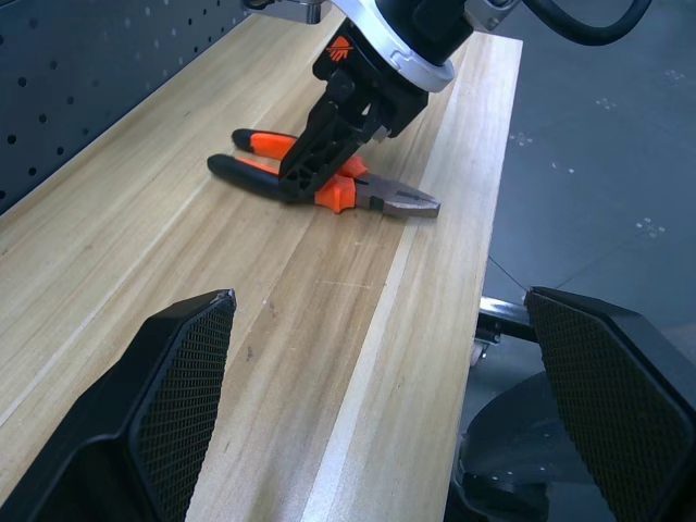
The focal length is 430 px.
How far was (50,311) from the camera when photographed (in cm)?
21.5

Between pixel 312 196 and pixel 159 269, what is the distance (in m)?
0.099

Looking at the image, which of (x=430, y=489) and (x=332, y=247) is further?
(x=332, y=247)

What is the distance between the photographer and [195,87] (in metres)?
0.355

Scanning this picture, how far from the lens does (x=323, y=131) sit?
8.82 inches

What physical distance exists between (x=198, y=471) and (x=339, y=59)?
19.1 cm

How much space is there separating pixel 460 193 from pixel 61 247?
9.69 inches

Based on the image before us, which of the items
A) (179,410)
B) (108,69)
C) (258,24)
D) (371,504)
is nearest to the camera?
(179,410)

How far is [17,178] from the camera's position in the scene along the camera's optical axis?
0.257 m

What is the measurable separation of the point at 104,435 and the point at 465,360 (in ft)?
0.597

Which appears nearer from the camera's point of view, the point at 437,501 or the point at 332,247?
the point at 437,501

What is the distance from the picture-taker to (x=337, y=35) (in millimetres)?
207

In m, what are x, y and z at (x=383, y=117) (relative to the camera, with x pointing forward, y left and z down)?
(0.221, -0.018, -0.076)

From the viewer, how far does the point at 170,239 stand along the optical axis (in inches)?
9.79

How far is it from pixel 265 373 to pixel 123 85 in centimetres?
25.1

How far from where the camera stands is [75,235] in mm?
247

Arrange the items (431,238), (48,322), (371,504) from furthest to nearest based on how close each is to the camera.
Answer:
(431,238), (48,322), (371,504)

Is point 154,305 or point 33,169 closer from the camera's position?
point 154,305

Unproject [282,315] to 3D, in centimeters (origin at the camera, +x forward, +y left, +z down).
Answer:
(22.1, 3.4, 2.7)

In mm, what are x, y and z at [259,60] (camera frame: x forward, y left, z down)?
(389, 81, -187)

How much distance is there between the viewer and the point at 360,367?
0.206 metres

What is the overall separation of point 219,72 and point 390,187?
0.694 feet

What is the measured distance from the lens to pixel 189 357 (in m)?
0.076
